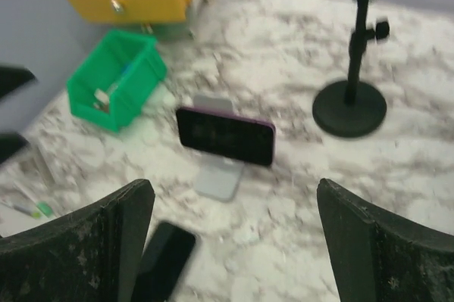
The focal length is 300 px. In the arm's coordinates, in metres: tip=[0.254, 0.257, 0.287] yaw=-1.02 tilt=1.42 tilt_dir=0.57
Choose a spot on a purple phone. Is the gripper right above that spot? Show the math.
Purple phone: pixel (228, 135)
Where the gripper would land: (283, 273)
Error right in the image ≈ -0.053 m
Error up in the image ≈ 0.163 m
Image right, in the arm's axes = (cos(yaw), sin(yaw)) = (cos(-1.02), sin(-1.02)) = (0.523, -0.852)
Image up, in the arm's axes = (-sin(yaw), cos(yaw)) = (0.852, 0.523)
Move = error right × image right + error up × image up = -0.053 × (0.523, -0.852) + 0.163 × (0.852, 0.523) = (0.111, 0.130) m
Target = tip + move = (0.254, 0.257) + (0.111, 0.130) = (0.365, 0.387) m
Distance to move = √(0.111² + 0.130²) = 0.171 m
Lined up (within 0.02 m)? 0.171 ≥ 0.02, so no
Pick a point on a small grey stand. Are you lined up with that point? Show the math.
Small grey stand: pixel (216, 182)
Where the gripper would land: (283, 273)
Error right in the image ≈ -0.092 m
Error up in the image ≈ 0.134 m
Image right, in the arm's axes = (cos(yaw), sin(yaw)) = (cos(-1.02), sin(-1.02)) = (0.523, -0.852)
Image up, in the arm's axes = (-sin(yaw), cos(yaw)) = (0.852, 0.523)
Move = error right × image right + error up × image up = -0.092 × (0.523, -0.852) + 0.134 × (0.852, 0.523) = (0.066, 0.148) m
Target = tip + move = (0.254, 0.257) + (0.066, 0.148) = (0.320, 0.405) m
Distance to move = √(0.066² + 0.148²) = 0.162 m
Lined up (within 0.02 m)? 0.162 ≥ 0.02, so no
